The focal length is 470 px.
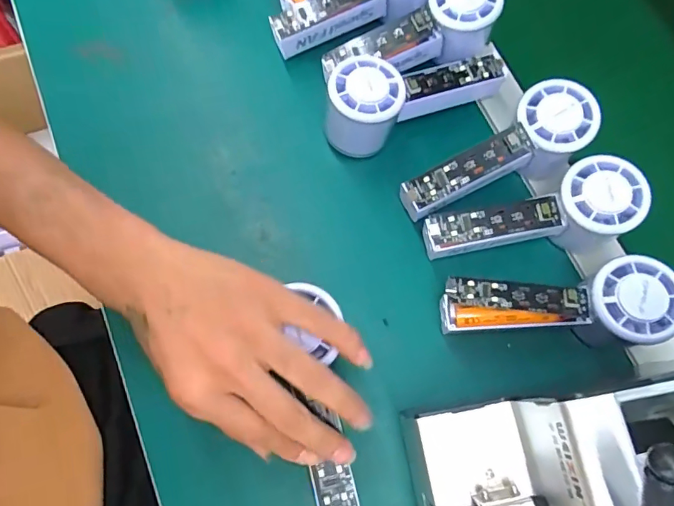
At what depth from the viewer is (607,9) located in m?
1.062

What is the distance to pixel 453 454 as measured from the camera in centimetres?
25.8

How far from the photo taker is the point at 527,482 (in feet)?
0.832

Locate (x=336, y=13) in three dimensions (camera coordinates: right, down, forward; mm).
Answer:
(0, -201, 395)

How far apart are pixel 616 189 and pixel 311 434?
0.259m

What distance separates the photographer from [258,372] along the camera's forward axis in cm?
25.7

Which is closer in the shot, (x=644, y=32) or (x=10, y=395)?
(x=10, y=395)

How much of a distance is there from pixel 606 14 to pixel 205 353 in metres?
1.216

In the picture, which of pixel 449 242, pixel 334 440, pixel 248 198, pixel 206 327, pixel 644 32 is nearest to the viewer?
pixel 206 327

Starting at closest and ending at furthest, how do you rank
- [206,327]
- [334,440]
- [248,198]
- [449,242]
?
[206,327] → [334,440] → [449,242] → [248,198]

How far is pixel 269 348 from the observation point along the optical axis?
260mm

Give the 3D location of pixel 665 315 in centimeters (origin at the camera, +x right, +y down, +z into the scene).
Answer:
(20.9, 4.0, 30.0)

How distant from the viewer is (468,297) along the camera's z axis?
1.069 ft

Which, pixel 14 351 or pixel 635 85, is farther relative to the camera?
pixel 635 85

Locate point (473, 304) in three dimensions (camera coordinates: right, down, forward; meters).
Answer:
(0.094, 0.036, 0.325)

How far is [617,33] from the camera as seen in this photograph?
107.0 cm

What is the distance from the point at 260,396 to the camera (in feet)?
0.847

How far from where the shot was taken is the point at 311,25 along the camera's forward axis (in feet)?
1.294

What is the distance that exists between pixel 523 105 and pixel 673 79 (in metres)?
0.990

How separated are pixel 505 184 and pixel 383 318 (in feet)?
0.494

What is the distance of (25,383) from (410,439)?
317 millimetres

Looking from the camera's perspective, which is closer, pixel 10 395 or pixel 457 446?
pixel 457 446

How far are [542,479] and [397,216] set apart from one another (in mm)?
207
